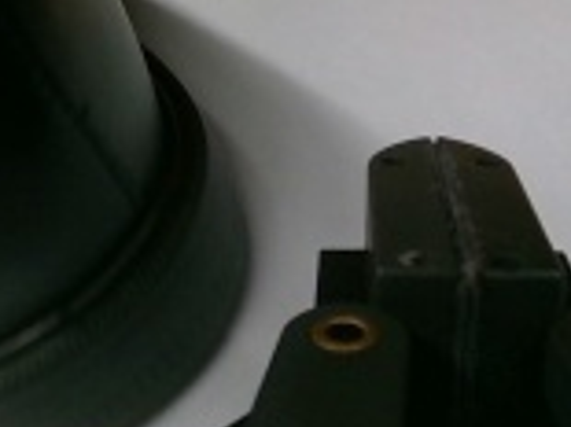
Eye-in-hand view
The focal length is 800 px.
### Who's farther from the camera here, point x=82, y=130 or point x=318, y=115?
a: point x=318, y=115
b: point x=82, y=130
a

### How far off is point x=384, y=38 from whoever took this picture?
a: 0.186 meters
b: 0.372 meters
a

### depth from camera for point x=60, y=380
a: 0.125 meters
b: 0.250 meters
a

